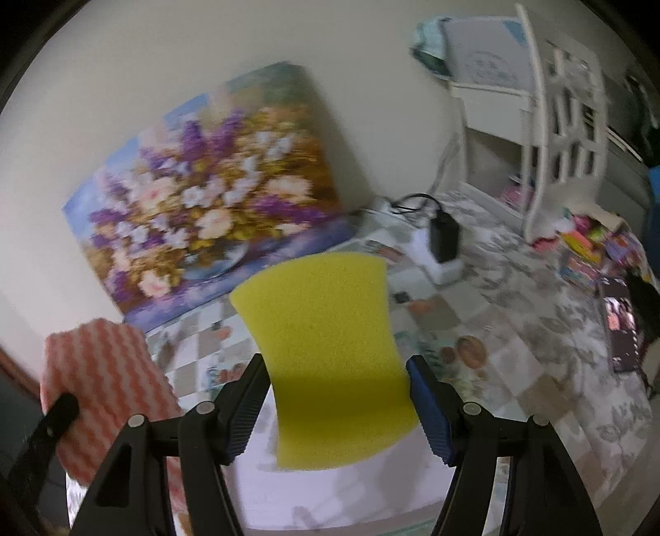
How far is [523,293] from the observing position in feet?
1.06

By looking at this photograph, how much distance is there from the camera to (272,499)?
0.23 m

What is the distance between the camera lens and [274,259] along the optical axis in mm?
508

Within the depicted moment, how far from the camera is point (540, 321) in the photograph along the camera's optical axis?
284 millimetres

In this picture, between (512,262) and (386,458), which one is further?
(512,262)

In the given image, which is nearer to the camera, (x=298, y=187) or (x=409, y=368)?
(x=409, y=368)

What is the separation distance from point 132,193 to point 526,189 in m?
0.81

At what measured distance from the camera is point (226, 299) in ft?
1.66

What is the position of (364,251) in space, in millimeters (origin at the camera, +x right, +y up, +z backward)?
(57, 76, -483)

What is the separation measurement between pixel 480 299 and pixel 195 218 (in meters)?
0.53

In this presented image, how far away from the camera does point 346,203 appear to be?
58.0 centimetres

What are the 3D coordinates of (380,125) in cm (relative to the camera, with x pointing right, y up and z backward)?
(10.2, 36.4, -46.6)

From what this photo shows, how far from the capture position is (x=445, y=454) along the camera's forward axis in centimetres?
6.0

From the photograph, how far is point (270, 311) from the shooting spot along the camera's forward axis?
104mm

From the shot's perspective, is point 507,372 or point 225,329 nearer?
point 507,372

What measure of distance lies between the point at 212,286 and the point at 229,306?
67 millimetres

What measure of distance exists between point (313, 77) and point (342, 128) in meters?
0.13

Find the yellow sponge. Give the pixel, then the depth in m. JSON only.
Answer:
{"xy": [322, 330], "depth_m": 0.104}
